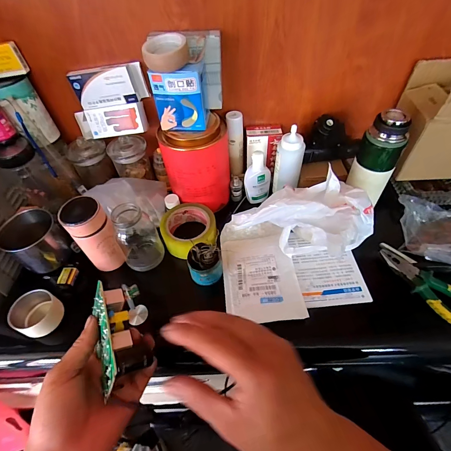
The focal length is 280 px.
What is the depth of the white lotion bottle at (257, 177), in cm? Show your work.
Edges: (257, 150), (257, 203)
True span ≈ 10.9 cm
Apparent span = 203 − 150 = 53 px
Distance from the camera = focal length × true span ÷ apparent span = 280 × 10.9 ÷ 53 = 57.6 cm
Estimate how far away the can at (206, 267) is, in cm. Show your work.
Edges: (203, 242), (203, 286)
True span ≈ 7.5 cm
Apparent span = 286 − 242 = 44 px
Distance from the camera = focal length × true span ÷ apparent span = 280 × 7.5 ÷ 44 = 47.7 cm
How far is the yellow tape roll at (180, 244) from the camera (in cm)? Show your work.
Edges: (159, 230), (217, 230)
True span ≈ 11.2 cm
Apparent span = 217 − 159 = 58 px
Distance from the camera = focal length × true span ÷ apparent span = 280 × 11.2 ÷ 58 = 54.1 cm
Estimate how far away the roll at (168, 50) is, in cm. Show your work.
Edges: (141, 52), (189, 52)
True span ≈ 6.9 cm
Apparent span = 189 − 141 = 48 px
Distance from the camera = focal length × true span ÷ apparent span = 280 × 6.9 ÷ 48 = 40.2 cm
